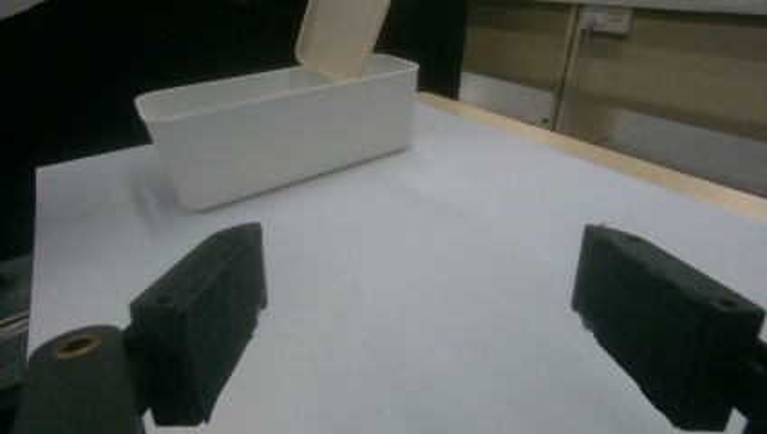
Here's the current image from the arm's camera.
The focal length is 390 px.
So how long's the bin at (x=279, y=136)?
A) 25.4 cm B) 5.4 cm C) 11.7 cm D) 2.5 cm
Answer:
A) 25.4 cm
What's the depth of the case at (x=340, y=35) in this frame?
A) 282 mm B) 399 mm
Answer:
B) 399 mm
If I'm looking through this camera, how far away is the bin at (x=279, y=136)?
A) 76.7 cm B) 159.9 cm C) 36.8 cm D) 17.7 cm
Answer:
C) 36.8 cm
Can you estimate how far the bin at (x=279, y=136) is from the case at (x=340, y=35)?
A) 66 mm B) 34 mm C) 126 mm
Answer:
C) 126 mm
